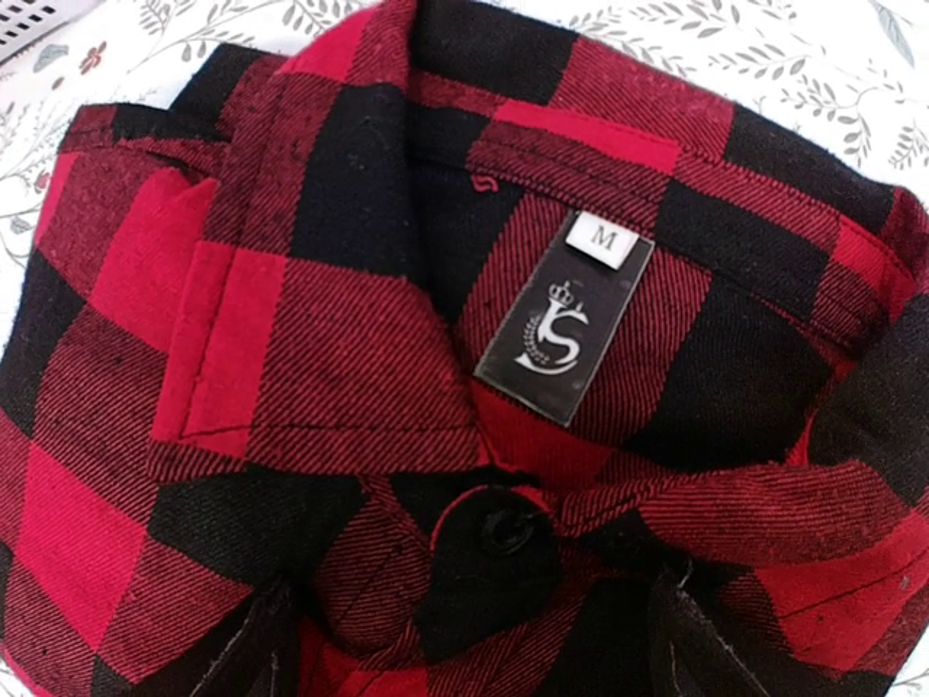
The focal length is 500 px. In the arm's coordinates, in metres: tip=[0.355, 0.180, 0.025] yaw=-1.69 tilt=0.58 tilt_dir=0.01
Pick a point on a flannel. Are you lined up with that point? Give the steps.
Flannel: pixel (282, 262)
Where the gripper would land: (473, 599)
Error right in the image ≈ -0.029 m
Error up in the image ≈ 0.065 m
Image right, in the arm's axes = (cos(yaw), sin(yaw)) = (cos(-1.69), sin(-1.69)) = (-0.119, -0.993)
Image up, in the arm's axes = (-sin(yaw), cos(yaw)) = (0.993, -0.119)
Move = error right * image right + error up * image up = -0.029 * (-0.119, -0.993) + 0.065 * (0.993, -0.119) = (0.068, 0.021) m
Target = tip + move = (0.355, 0.180) + (0.068, 0.021) = (0.423, 0.201) m
Length of the move = sqrt(0.068^2 + 0.021^2) = 0.071 m
Lined up (within 0.02 m)? 0.071 >= 0.02, so no
